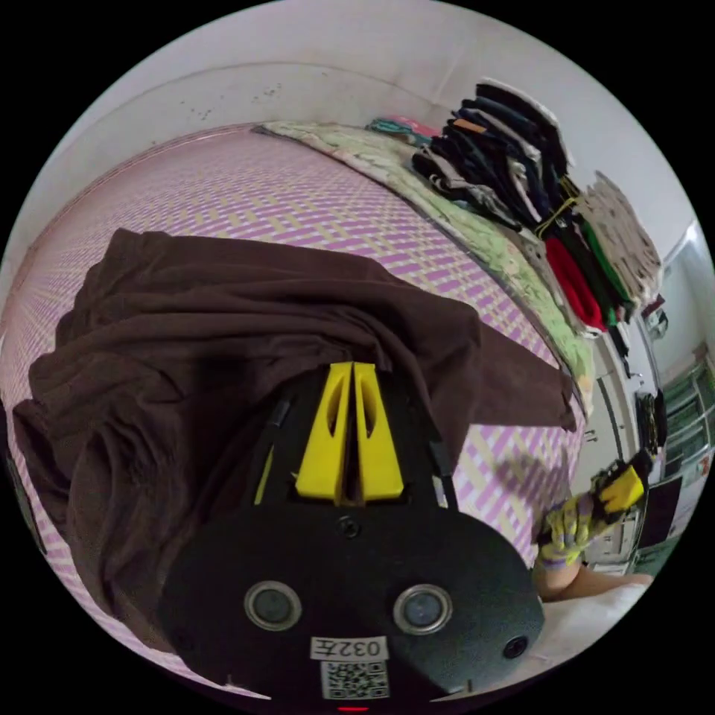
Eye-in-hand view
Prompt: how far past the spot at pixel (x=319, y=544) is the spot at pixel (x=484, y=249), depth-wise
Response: 33.8 cm.

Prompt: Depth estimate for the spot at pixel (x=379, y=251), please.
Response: 29.9 cm.

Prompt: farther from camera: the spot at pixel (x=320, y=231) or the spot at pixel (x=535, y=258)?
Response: The spot at pixel (x=535, y=258).

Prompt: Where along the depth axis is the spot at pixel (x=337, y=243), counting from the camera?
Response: 28.0 cm.

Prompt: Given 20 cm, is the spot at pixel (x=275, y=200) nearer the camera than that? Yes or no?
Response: No.

